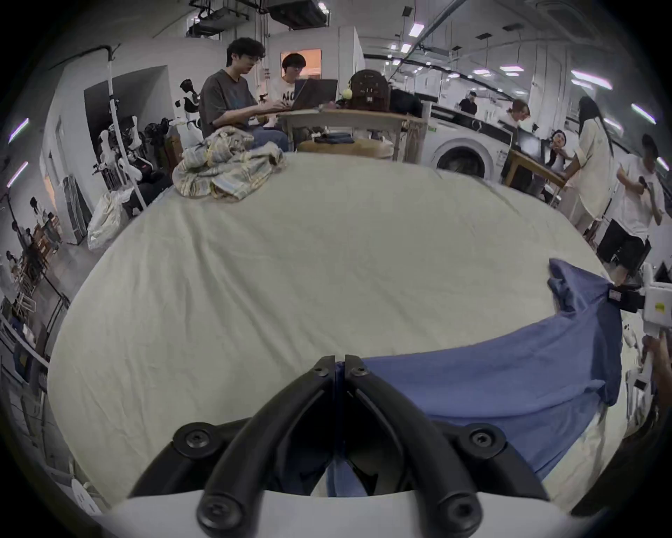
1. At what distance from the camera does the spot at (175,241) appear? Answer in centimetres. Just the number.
32.0
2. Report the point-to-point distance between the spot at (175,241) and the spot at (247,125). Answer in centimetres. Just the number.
116.2
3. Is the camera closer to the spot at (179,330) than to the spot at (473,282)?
yes
